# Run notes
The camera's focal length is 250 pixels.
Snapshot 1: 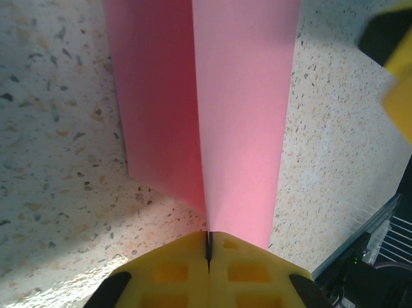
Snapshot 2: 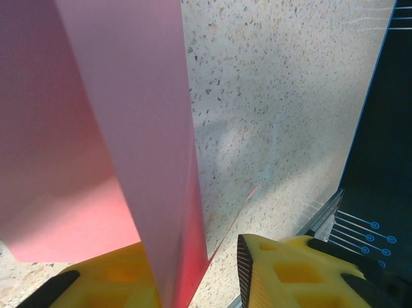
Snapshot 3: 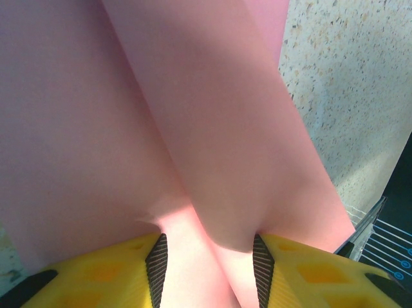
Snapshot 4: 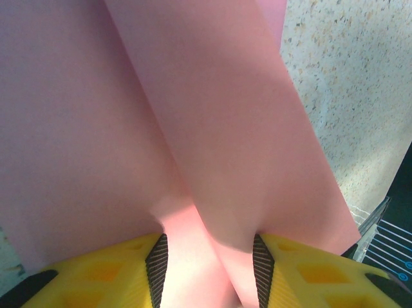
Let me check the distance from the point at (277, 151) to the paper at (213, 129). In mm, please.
28 millimeters

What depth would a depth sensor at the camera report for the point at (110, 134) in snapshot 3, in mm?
63 millimeters

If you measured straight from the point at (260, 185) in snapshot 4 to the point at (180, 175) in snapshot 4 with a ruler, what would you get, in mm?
30 millimeters

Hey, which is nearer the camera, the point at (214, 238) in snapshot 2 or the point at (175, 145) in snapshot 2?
the point at (175, 145) in snapshot 2

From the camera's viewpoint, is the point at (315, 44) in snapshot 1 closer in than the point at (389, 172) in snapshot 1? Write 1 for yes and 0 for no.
1

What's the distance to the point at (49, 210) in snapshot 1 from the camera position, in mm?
80 millimeters

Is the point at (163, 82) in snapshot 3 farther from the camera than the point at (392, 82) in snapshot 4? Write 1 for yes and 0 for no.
0

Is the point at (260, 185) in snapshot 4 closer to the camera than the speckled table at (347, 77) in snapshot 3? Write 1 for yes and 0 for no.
1

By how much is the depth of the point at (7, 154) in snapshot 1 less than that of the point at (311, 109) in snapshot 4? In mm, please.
68 millimeters

